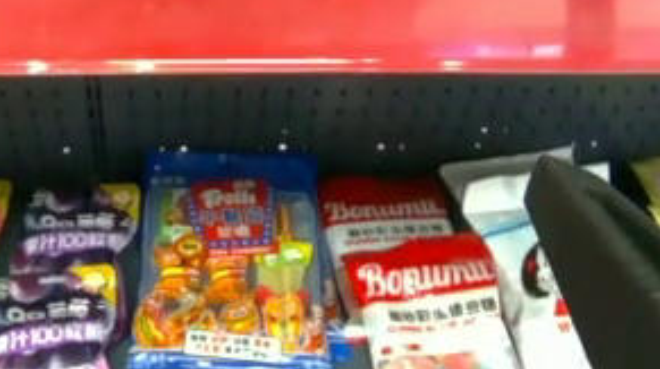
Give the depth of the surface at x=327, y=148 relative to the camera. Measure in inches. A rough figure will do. About 29 inches
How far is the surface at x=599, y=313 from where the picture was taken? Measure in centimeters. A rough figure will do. About 12 centimeters
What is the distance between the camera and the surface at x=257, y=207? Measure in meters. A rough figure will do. About 0.66 meters
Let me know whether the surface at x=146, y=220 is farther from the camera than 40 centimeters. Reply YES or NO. YES
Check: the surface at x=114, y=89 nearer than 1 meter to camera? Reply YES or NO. YES
